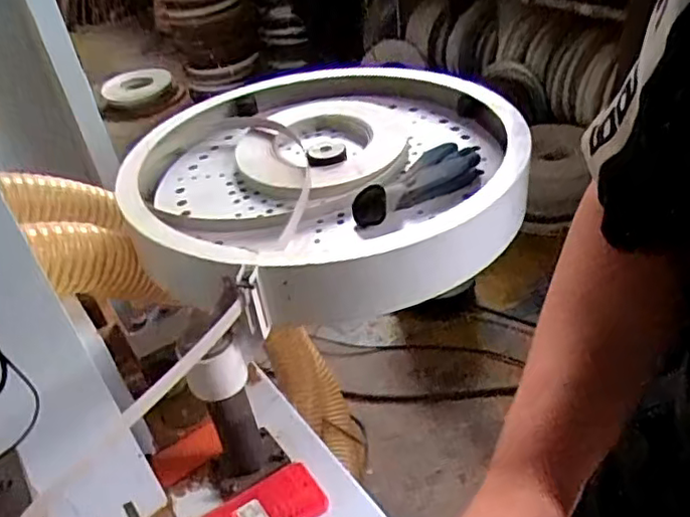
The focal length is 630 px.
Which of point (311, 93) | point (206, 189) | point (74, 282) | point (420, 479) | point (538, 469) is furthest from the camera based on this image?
point (420, 479)

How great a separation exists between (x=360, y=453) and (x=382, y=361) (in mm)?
377

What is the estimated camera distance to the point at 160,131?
114.7cm

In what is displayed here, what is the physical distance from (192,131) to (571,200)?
1.575 m

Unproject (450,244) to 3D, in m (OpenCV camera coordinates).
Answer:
(0.137, -0.018, 0.822)

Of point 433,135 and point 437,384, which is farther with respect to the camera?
point 437,384

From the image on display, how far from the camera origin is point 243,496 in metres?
0.944

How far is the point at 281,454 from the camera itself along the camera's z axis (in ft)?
3.347

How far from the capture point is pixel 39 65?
1.445m

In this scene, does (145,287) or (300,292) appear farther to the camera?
(145,287)

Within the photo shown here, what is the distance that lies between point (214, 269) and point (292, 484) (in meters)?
0.359

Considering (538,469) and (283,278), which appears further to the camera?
(283,278)

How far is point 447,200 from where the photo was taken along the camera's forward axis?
958mm

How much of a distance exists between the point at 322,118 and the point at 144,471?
0.707m

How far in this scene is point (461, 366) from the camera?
6.031 ft

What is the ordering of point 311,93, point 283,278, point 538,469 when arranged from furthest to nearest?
1. point 311,93
2. point 283,278
3. point 538,469

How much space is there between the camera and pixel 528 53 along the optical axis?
8.416 feet

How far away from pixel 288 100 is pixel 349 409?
2.940ft

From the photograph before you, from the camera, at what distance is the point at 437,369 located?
6.100 feet

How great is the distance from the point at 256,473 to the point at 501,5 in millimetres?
2161

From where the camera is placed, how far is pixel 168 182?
3.671ft

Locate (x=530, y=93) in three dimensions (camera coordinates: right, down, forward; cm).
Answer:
(77.7, -69.2, 265.4)

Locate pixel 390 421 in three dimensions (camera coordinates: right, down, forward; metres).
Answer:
(0.128, 0.456, 1.746)
